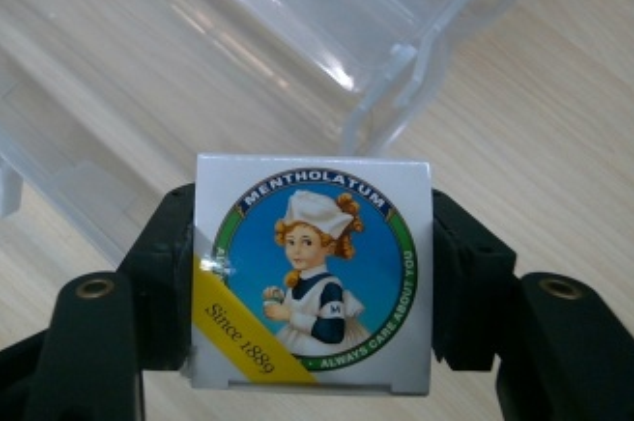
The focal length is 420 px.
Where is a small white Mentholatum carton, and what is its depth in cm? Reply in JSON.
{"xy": [314, 246], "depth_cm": 7.5}
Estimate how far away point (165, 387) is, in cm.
26.4
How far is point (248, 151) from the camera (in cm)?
29.4
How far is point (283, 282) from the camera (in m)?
0.074
